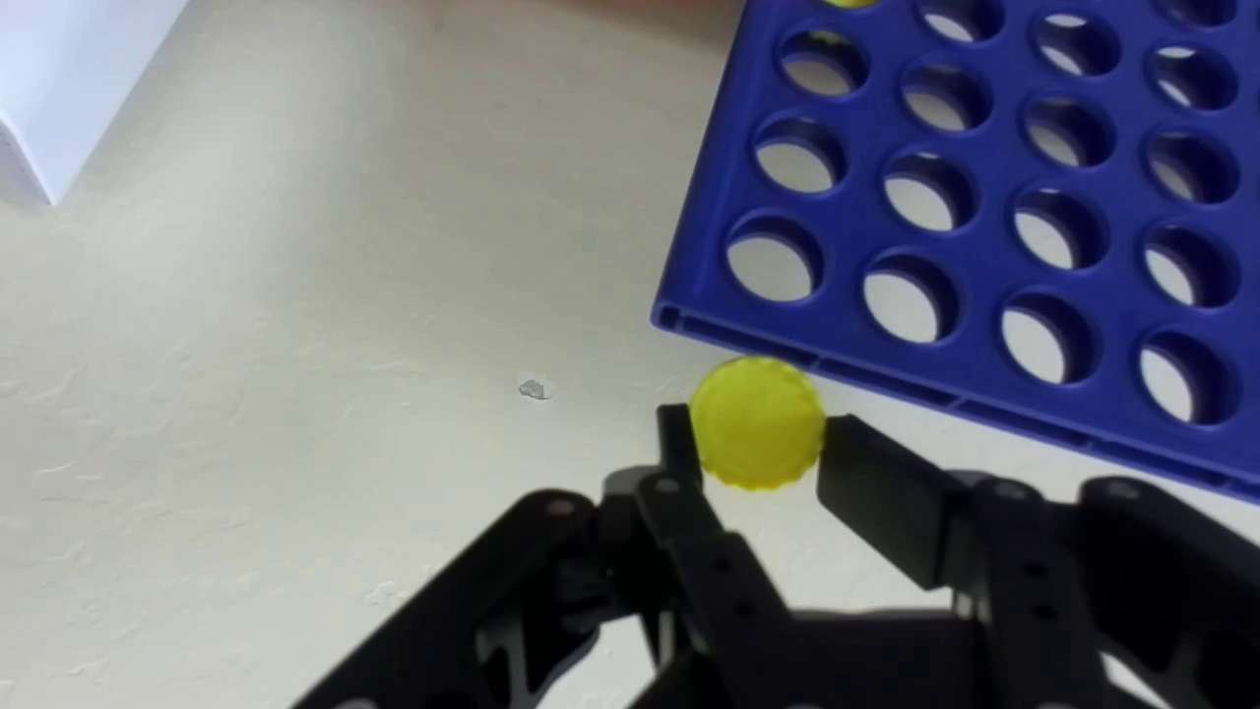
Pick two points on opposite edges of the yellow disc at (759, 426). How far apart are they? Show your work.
True size ≈ 3.1 cm
Endpoints: (745, 356), (772, 489)
Size in pixels = √((772 - 745)² + (489 - 356)²) = 136 px
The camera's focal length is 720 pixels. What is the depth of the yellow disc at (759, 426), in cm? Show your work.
Depth = focal length × true size / size in pixels = 720 × 3.1 / 136 = 16.4 cm
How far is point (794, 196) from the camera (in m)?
0.186
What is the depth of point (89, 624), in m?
0.296
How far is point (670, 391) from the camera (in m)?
0.361
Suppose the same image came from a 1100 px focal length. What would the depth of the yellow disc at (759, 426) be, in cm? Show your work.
Depth = focal length × true size / size in pixels = 1100 × 3.1 / 136 = 25.1 cm
